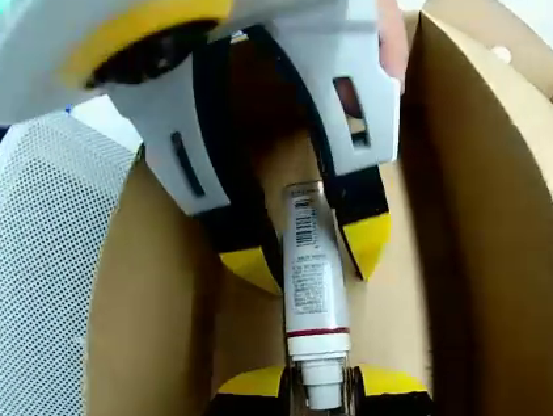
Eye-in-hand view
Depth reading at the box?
7.7 cm

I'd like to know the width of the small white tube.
2.8 cm

